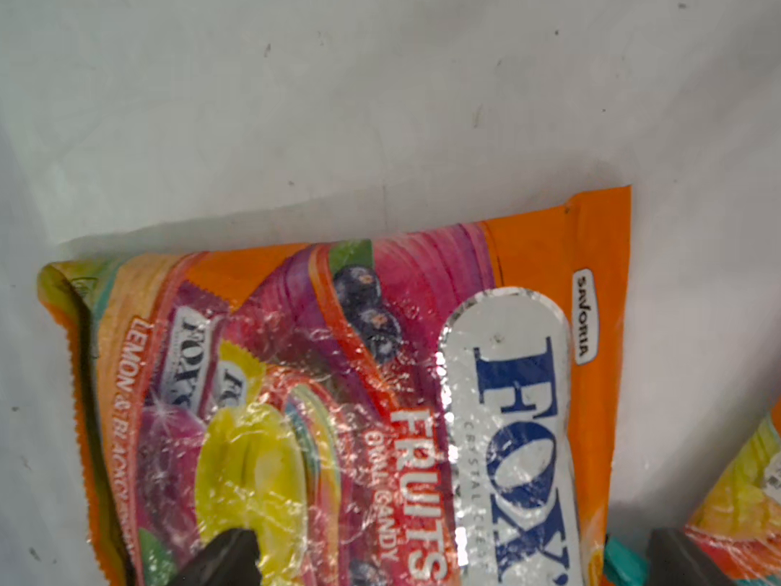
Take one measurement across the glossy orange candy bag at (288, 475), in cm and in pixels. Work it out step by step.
Real span ≈ 15.0 cm
Edge pixels: (89, 502), (613, 432)
Apparent span = sqrt((613 - 89)^2 + (502 - 432)^2) = 529 px
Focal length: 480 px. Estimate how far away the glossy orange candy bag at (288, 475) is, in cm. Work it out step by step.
Distance = focal length * real span / apparent span = 480 * 15.0 / 529 = 13.6 cm
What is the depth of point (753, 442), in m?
0.138
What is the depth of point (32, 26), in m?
0.129
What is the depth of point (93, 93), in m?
0.132
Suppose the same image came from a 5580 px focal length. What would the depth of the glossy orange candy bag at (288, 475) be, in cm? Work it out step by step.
Distance = focal length * real span / apparent span = 5580 * 15.0 / 529 = 158.2 cm
